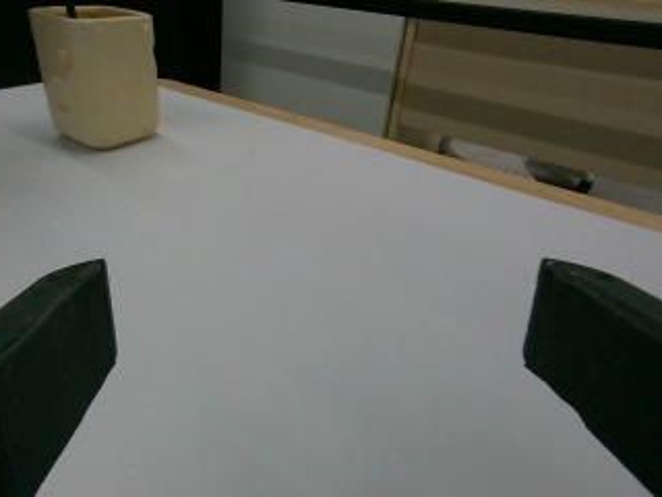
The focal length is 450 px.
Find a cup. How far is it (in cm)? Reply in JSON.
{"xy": [94, 46], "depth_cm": 35.8}
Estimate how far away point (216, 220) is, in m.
0.316
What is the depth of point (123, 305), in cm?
23.5
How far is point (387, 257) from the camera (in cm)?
28.8
